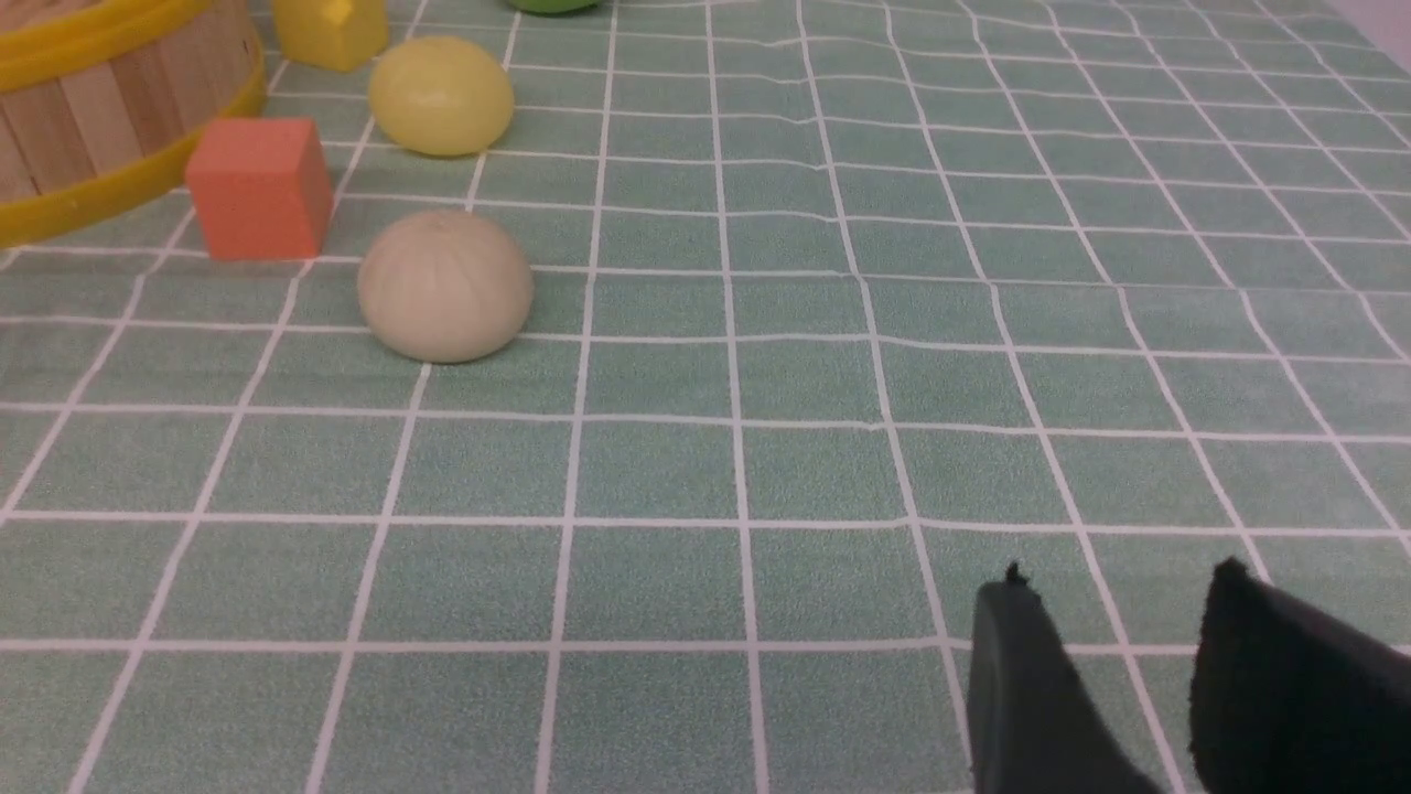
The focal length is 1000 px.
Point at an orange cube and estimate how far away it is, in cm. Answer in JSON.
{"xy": [257, 169], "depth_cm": 32.9}
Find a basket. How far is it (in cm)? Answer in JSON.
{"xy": [125, 70], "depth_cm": 34.4}
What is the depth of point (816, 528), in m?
0.275
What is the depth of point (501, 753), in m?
0.222
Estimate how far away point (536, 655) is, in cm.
24.1
